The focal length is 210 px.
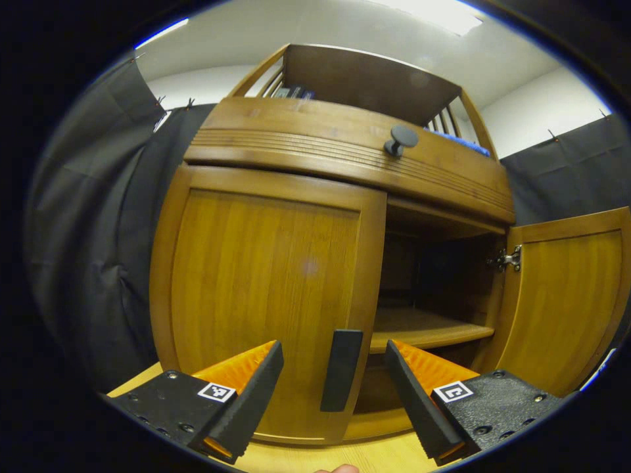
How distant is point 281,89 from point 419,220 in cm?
54.4

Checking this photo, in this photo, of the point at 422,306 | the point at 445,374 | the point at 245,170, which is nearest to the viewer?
the point at 445,374

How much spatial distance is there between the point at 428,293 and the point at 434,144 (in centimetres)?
44.2

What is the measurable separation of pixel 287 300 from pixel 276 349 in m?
0.074

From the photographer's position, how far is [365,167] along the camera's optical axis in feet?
0.700

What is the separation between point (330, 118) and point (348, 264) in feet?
0.660

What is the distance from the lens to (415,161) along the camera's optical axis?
225mm

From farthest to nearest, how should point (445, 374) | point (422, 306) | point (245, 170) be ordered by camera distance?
1. point (422, 306)
2. point (245, 170)
3. point (445, 374)

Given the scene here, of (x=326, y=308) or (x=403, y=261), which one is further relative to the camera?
(x=403, y=261)

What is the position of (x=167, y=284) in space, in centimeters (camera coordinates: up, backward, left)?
(-5.7, -18.2, 16.2)

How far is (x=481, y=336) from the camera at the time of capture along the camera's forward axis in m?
0.235

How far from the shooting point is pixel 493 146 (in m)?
0.287

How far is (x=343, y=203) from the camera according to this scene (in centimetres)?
21.1

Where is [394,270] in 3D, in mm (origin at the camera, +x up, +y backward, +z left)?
(-114, -573, -229)

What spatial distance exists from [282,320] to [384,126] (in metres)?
0.294

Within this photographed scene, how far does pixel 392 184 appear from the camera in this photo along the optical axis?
21.5 cm

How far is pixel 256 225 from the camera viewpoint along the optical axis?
20.0 cm

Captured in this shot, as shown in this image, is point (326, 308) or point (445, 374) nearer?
point (445, 374)

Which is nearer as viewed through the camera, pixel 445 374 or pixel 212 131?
pixel 445 374

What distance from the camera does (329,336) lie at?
0.678 feet

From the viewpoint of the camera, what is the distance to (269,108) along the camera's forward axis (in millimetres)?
219

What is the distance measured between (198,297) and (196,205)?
10.7cm

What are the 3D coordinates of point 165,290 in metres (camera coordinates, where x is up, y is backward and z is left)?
(-0.064, -0.181, 0.166)
